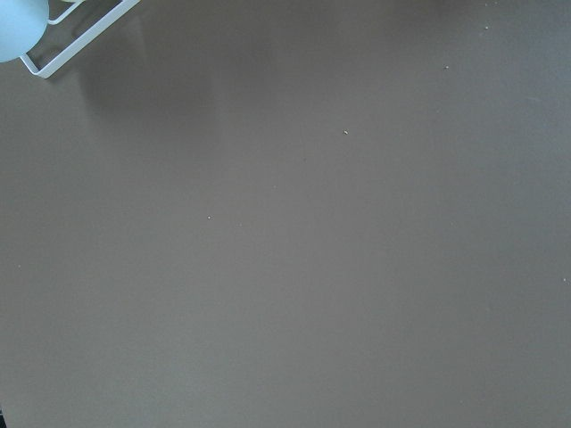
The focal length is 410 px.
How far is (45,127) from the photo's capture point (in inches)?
15.25

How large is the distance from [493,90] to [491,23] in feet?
0.19

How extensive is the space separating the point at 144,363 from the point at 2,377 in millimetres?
149

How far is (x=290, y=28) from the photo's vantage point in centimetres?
36.6

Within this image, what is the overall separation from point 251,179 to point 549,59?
0.28 meters

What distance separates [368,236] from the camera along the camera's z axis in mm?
378

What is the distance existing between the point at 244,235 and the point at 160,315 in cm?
11.3

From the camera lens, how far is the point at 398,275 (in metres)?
0.38

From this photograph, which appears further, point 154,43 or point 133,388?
point 133,388

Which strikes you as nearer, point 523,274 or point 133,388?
point 523,274

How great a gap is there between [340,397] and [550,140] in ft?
0.98

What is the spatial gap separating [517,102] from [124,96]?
0.35 m

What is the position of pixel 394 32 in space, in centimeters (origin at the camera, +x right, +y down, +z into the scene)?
(9.5, -16.0, 36.1)

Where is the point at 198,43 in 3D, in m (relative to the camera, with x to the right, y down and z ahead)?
(-0.078, -0.155, 0.372)

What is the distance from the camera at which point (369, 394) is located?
1.285 ft

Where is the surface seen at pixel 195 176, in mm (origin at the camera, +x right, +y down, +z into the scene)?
(-83, -37, 383)

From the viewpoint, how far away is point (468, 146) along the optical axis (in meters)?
0.37

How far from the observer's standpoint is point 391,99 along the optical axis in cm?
36.6

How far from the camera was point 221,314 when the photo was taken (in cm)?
39.3

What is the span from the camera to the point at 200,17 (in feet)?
1.21
